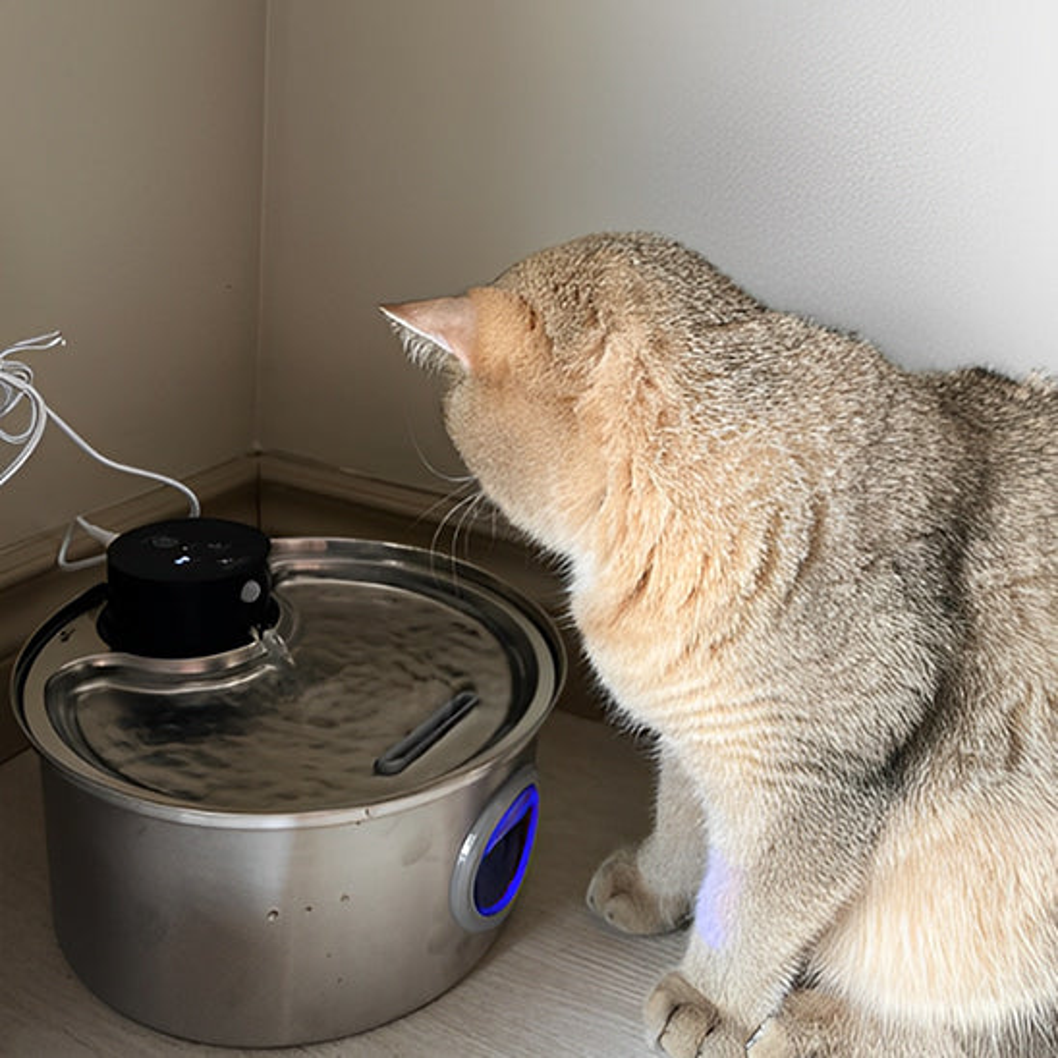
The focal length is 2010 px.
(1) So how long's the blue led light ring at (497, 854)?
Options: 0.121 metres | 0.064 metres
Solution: 0.064 metres
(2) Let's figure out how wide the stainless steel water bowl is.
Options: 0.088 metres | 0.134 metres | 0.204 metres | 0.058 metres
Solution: 0.204 metres
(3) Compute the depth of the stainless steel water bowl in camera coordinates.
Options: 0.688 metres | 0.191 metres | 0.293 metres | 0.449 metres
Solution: 0.688 metres
